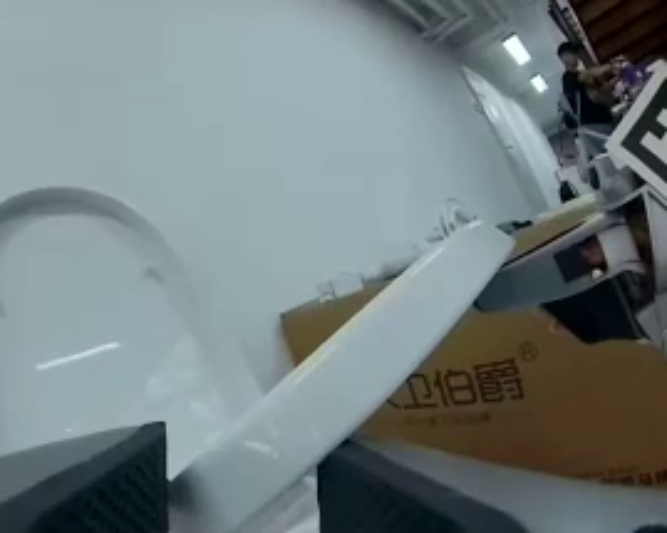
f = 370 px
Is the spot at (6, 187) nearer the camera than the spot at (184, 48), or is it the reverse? The spot at (6, 187).
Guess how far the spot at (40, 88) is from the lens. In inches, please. 27.5 inches.
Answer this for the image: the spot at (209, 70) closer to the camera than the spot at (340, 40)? Yes.
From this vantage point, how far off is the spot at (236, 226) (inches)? 41.2 inches.
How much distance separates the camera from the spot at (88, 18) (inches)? 34.4 inches.
